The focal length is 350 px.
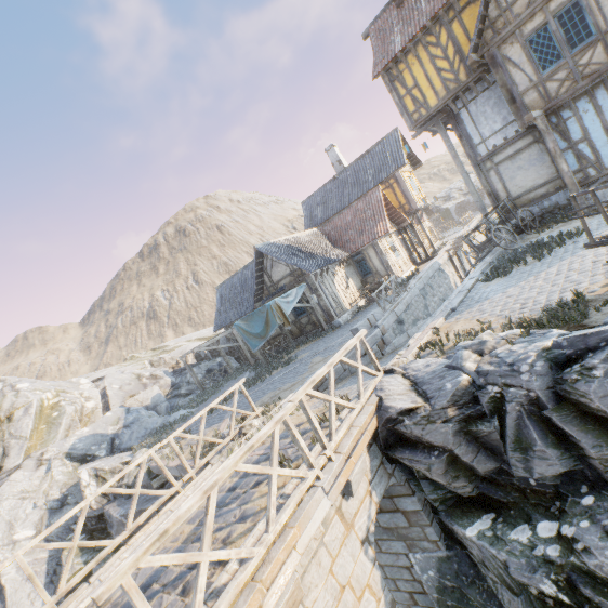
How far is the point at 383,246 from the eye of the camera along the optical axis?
23.0 meters

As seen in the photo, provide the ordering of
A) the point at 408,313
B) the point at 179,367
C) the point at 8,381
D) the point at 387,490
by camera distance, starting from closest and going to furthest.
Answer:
the point at 387,490 → the point at 408,313 → the point at 8,381 → the point at 179,367

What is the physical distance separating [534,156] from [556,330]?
13244 mm

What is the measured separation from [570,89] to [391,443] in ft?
44.3

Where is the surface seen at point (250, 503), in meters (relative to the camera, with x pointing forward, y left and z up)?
(5.53, 0.87, -3.28)

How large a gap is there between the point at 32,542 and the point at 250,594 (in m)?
4.45

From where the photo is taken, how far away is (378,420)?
21.1 feet

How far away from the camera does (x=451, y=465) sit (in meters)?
5.80

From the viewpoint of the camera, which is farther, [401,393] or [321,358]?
[321,358]

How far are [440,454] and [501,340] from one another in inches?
87.9

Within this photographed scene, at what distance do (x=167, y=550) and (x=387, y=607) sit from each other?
3640mm

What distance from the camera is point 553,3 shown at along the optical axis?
11502mm

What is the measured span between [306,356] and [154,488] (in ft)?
26.2

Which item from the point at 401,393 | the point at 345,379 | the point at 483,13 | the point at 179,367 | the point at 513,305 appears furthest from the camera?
the point at 179,367

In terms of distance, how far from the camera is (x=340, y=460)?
17.2 ft

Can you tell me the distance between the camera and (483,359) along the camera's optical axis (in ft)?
19.3

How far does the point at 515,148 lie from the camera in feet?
50.7

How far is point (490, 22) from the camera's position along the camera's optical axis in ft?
41.7

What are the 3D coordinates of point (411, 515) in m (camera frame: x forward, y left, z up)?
(7.01, -2.26, -4.44)

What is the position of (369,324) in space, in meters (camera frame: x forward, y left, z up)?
(13.58, -2.59, -0.82)

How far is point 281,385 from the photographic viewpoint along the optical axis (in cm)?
1320

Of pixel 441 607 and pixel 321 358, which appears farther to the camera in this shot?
pixel 321 358

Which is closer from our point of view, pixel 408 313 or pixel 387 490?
pixel 387 490
